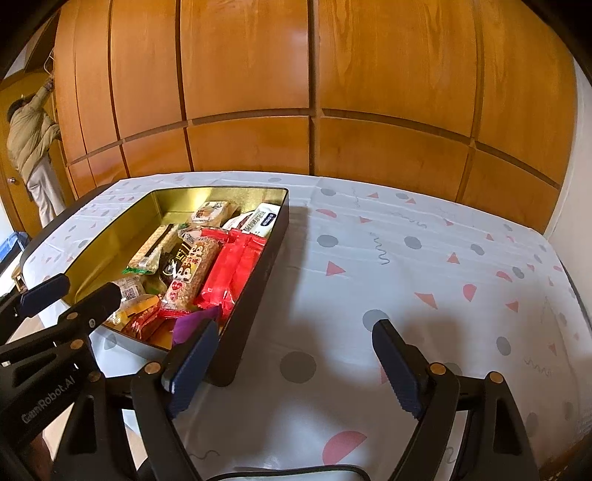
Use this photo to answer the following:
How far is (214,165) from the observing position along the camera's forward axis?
1.982ft

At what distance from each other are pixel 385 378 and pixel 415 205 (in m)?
0.37

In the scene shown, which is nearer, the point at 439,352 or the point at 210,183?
the point at 439,352

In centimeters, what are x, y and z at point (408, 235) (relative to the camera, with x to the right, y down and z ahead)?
(18.6, -3.8, 34.1)

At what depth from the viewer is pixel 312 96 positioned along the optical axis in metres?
0.43

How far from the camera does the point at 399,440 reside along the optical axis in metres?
0.13

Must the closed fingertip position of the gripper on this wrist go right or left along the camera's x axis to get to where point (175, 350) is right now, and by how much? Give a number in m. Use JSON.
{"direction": "left", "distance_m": 0.049}

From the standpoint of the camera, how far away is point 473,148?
367mm

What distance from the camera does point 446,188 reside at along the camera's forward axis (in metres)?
0.46

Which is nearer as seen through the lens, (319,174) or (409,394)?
(409,394)

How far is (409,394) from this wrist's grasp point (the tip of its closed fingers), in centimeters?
7.8

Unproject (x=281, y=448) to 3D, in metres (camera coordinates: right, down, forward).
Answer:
(-0.010, 0.144, 0.128)

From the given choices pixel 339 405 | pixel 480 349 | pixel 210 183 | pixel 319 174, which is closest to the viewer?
pixel 339 405

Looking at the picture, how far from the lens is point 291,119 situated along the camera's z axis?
47.1cm

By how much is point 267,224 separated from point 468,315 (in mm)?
298

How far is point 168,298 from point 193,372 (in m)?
0.15

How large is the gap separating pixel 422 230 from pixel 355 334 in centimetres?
24.7

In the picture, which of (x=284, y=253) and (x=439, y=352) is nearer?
(x=439, y=352)

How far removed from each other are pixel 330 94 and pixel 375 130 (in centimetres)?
13.2

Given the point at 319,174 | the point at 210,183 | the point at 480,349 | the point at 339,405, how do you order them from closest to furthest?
the point at 339,405
the point at 480,349
the point at 210,183
the point at 319,174

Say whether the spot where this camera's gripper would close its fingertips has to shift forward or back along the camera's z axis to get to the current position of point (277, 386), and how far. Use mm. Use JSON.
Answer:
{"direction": "forward", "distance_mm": 41}

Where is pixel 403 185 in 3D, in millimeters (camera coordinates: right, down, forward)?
(267, -178, 495)

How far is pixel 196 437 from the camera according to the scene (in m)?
0.13

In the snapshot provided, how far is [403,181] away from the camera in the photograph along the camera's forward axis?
487 mm

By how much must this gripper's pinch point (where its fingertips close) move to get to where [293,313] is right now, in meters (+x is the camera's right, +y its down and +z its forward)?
(-0.003, 0.021, 0.103)

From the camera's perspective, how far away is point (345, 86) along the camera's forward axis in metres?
0.39

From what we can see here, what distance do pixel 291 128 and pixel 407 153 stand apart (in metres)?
0.28
